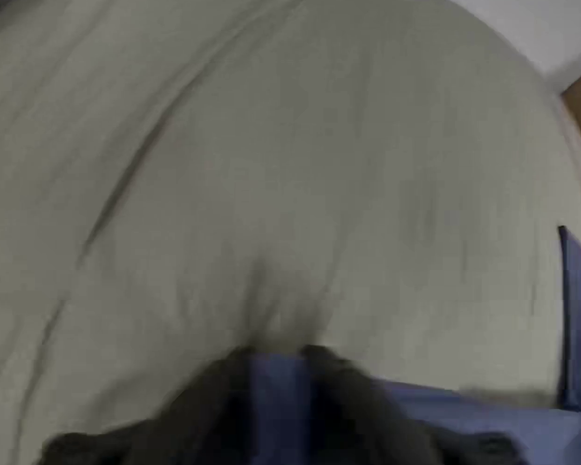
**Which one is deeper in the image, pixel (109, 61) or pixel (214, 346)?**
pixel (109, 61)

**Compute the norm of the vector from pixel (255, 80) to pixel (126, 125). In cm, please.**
7.1

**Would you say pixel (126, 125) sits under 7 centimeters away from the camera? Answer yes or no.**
No

